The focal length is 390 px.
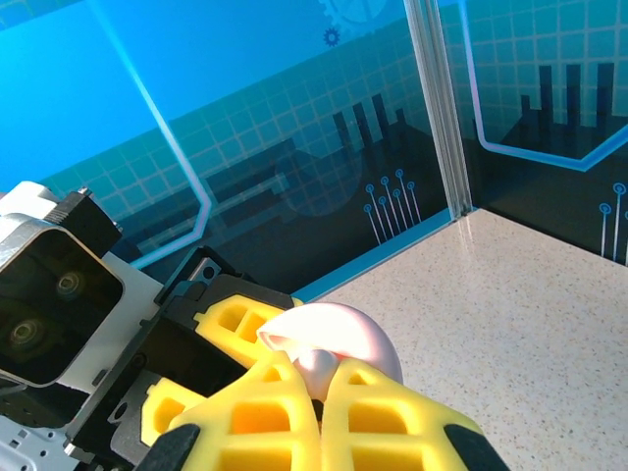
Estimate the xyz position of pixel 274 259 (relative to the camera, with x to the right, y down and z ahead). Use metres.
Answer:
(-0.084, 0.041, 0.789)

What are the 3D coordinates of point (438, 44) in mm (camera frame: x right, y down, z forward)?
(229, -363, 710)

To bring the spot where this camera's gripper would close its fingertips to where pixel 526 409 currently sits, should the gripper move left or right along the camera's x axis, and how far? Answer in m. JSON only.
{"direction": "right", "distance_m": 0.249}

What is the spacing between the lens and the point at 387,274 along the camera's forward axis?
2.484 feet

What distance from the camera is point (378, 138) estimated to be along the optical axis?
769 millimetres

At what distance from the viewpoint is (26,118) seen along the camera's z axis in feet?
1.842

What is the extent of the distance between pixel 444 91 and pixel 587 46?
0.946 feet

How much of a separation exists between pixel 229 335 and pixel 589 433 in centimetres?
45.8

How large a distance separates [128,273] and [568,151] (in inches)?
25.27

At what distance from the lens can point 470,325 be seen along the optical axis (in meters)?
0.584

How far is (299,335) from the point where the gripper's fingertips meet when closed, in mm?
16

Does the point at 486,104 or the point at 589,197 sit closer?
the point at 589,197

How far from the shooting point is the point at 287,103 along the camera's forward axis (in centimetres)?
68.4

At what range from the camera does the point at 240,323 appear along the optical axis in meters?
0.140

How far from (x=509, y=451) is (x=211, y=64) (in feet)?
2.216

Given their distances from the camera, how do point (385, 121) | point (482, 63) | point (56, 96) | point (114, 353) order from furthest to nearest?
point (385, 121), point (482, 63), point (56, 96), point (114, 353)

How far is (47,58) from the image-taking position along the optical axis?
1.786 ft

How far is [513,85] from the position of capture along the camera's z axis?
0.614 m

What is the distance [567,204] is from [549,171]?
6.2 cm

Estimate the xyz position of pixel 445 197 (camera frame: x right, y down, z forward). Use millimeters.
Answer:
(300, -96, 881)

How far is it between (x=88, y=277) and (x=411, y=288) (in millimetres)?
624

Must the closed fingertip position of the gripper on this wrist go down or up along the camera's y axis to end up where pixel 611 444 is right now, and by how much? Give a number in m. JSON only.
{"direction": "down", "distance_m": 0.178}

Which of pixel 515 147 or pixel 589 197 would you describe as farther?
pixel 515 147

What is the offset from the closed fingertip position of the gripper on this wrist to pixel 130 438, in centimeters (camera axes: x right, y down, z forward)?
(-6.2, 3.1, 3.2)

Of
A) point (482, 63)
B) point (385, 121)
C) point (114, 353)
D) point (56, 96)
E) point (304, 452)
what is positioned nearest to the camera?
point (304, 452)

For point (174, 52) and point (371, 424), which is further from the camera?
point (174, 52)

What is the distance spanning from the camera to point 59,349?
12.6 centimetres
